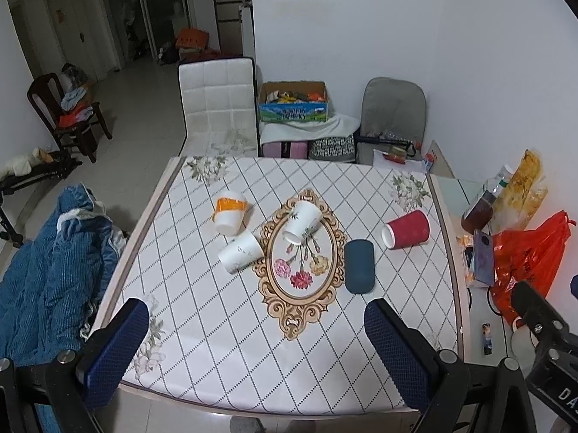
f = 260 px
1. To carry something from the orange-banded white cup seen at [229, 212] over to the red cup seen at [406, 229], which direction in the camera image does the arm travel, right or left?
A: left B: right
B: right
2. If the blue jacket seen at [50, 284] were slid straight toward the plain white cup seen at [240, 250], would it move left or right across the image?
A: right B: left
A: right
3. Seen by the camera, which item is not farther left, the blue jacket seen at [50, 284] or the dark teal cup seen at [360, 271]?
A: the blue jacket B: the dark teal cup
B: the dark teal cup
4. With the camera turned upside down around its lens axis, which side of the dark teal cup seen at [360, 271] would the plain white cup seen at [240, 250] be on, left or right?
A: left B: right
B: right
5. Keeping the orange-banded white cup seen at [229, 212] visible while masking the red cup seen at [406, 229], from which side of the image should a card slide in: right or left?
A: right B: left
A: right
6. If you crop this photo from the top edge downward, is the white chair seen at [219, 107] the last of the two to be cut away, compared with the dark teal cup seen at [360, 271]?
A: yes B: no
B: no
